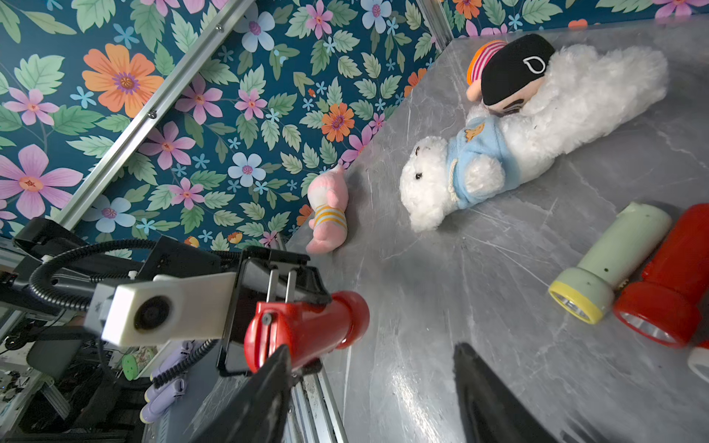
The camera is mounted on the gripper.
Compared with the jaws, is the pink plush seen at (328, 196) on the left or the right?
left
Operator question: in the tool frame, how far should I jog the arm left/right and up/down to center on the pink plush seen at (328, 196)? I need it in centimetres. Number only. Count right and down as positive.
[-8.3, 11.3]
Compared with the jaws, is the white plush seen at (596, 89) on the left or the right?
right
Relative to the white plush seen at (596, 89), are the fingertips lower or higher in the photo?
lower
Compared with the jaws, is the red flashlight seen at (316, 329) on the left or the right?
left
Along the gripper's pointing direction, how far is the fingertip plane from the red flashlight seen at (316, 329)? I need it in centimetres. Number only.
4.8
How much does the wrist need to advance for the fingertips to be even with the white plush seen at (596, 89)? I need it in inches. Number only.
8.1
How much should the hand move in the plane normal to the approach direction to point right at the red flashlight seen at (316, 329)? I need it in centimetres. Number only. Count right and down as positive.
[-3.3, 4.3]
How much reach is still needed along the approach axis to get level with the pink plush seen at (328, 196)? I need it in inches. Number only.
16.8
